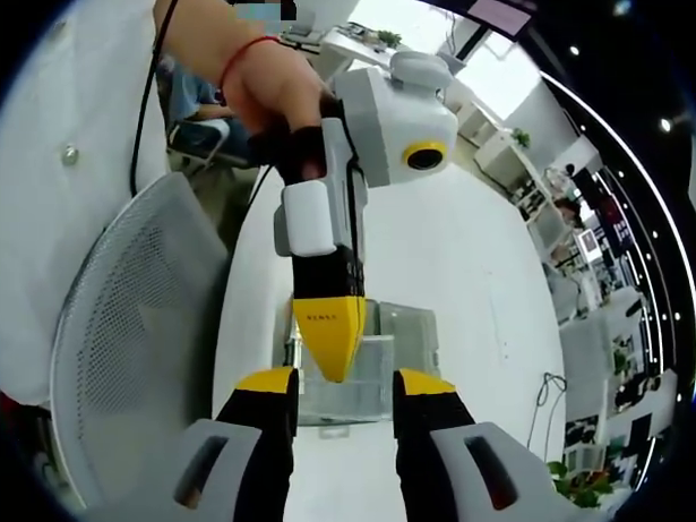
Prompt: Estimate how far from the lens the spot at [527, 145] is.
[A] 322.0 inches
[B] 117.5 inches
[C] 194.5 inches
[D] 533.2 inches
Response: B

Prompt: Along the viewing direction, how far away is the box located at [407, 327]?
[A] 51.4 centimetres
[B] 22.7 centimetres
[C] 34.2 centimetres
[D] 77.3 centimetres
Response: C

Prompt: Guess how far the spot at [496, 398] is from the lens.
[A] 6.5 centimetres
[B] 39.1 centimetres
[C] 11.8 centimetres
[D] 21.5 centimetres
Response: B

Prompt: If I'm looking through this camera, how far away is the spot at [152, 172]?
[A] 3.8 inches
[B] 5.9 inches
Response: B

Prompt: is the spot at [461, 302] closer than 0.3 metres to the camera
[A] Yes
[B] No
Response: B

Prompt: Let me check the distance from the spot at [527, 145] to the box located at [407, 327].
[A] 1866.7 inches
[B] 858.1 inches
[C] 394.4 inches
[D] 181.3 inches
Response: D

